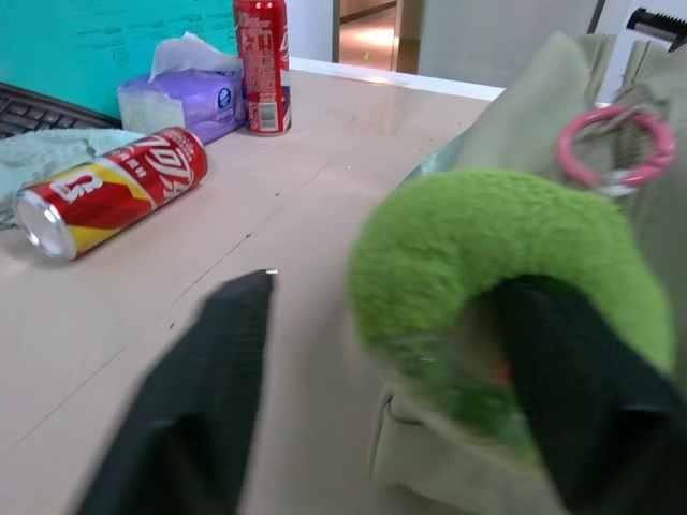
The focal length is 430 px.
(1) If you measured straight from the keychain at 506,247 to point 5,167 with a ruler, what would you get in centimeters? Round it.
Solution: 42 centimetres
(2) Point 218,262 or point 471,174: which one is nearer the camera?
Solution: point 471,174
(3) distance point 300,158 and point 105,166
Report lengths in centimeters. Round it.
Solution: 20 centimetres
